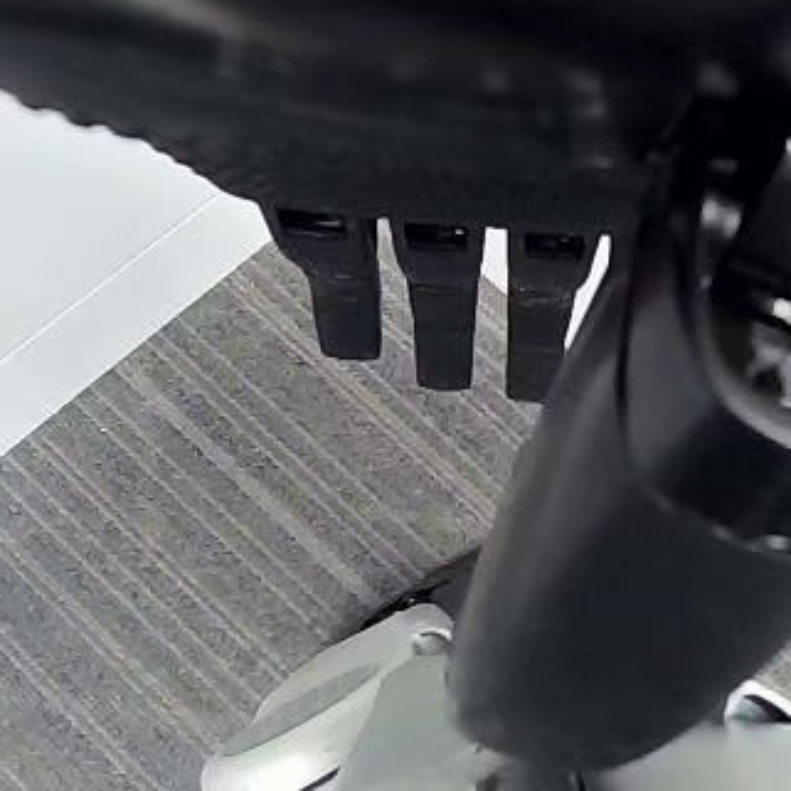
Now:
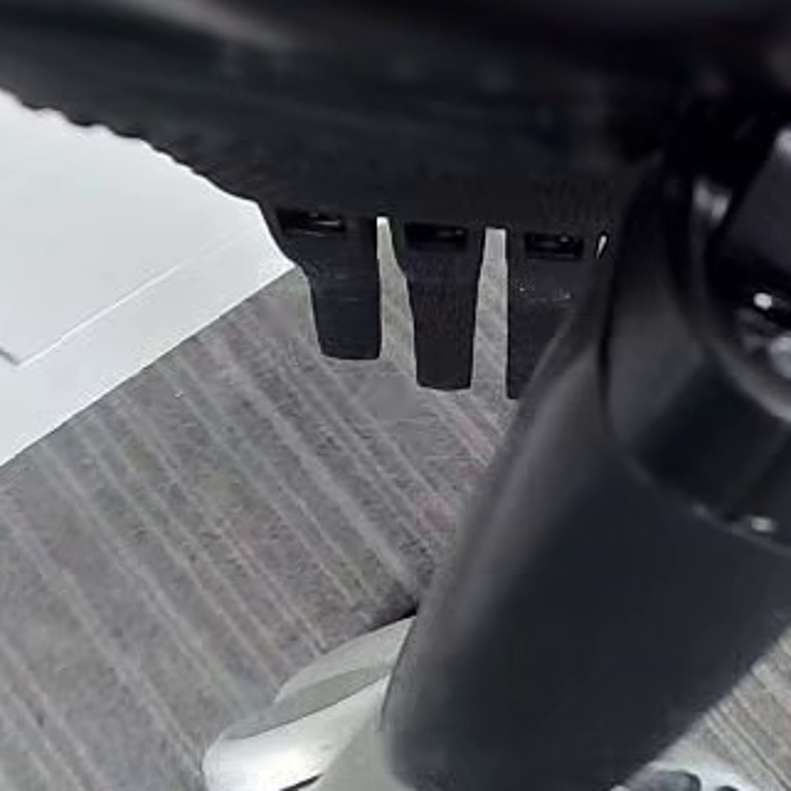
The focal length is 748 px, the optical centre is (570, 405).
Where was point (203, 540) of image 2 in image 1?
[144, 576]
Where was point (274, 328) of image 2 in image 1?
[195, 354]
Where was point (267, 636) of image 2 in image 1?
[223, 666]
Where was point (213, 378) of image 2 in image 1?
[137, 409]
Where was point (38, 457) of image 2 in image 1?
out of view
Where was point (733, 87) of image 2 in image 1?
on the gripper
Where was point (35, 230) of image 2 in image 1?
out of view
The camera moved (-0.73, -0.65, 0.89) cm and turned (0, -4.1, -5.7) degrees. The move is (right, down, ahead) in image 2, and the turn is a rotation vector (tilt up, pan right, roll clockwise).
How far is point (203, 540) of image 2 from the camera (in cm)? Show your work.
Same point in image 1: (144, 576)
Lens distortion: small
With the camera's turn undone = (144, 576) rotated by (0, 4.1, 5.7) degrees = (198, 531)
Parallax in y = 531 - 540 = -9 px, too small to triangulate
Depth by eye ≈ 61.1 cm
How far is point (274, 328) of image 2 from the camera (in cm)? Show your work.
Same point in image 1: (195, 354)
Lens distortion: small
With the camera's turn undone = (195, 354) rotated by (0, 4.1, 5.7) degrees = (266, 322)
Parallax in x = 266 - 274 = -8 px, too small to triangulate
Depth by eye ≈ 66.8 cm
